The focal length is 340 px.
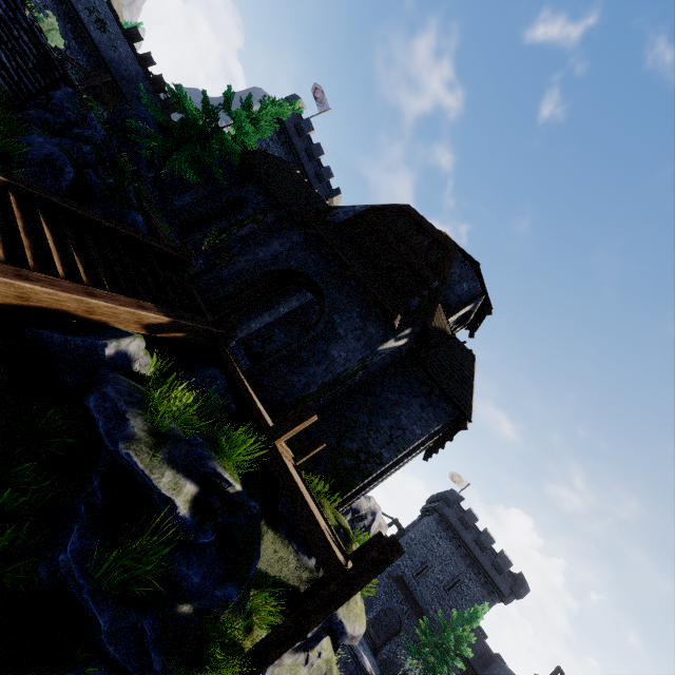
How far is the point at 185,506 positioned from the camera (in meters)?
5.07

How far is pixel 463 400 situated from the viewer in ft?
42.0

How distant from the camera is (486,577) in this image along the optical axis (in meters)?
36.2

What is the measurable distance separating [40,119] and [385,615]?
2113 inches

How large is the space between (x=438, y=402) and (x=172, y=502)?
10292 millimetres

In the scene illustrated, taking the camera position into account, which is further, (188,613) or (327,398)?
(327,398)

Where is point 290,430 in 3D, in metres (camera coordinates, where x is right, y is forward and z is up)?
(-0.98, 7.07, -1.96)

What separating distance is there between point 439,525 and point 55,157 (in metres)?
44.5

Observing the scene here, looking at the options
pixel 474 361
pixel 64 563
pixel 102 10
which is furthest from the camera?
pixel 102 10

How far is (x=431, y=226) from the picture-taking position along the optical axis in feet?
43.8

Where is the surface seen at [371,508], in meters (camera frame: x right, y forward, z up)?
(1.82, 17.97, -9.12)

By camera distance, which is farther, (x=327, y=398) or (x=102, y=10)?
(x=102, y=10)

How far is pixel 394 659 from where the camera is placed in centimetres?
3369

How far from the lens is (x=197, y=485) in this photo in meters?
5.39

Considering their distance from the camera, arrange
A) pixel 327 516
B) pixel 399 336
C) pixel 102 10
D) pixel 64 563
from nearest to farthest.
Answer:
pixel 64 563
pixel 327 516
pixel 399 336
pixel 102 10

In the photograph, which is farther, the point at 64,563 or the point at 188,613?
the point at 188,613

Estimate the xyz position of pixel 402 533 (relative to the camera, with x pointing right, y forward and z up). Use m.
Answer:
(7.91, 41.16, -23.86)

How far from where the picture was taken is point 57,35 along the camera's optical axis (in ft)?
64.2

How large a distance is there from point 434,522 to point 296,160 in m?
43.9

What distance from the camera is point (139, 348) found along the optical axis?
597 centimetres

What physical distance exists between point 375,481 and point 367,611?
33.1 m

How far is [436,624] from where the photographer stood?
34.8 meters

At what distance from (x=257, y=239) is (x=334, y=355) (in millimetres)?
9634
